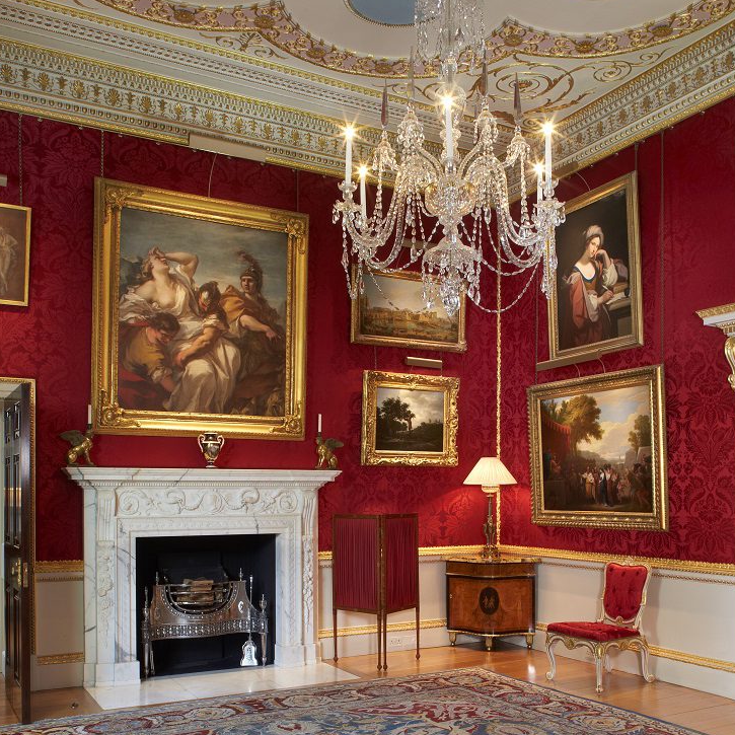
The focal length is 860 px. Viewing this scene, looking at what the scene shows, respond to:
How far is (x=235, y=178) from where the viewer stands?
856 centimetres

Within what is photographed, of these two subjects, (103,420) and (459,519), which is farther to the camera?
(459,519)

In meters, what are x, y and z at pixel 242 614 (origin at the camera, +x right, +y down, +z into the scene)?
(-1.19, 2.36, 8.17)

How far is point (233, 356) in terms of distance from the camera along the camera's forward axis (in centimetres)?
833

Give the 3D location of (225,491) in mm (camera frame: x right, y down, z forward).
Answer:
(-1324, 1155, 8018)

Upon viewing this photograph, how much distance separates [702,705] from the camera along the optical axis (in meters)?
6.59

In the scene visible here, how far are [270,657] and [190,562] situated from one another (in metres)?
1.19

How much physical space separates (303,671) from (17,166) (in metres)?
5.16

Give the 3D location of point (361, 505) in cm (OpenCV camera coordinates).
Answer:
(-6, 144, 895)

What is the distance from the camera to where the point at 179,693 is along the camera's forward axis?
22.8 feet

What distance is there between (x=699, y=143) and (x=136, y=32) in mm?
4902

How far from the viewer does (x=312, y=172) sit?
896 cm

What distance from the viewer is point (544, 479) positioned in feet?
29.4

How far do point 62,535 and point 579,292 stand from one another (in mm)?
5412

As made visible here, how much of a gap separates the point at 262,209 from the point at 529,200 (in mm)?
3181

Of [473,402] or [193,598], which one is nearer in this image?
[193,598]

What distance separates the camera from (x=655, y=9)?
22.3ft

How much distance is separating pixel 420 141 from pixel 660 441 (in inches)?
152

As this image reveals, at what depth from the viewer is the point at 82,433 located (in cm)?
754

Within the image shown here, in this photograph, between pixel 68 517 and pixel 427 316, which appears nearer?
pixel 68 517

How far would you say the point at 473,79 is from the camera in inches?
315
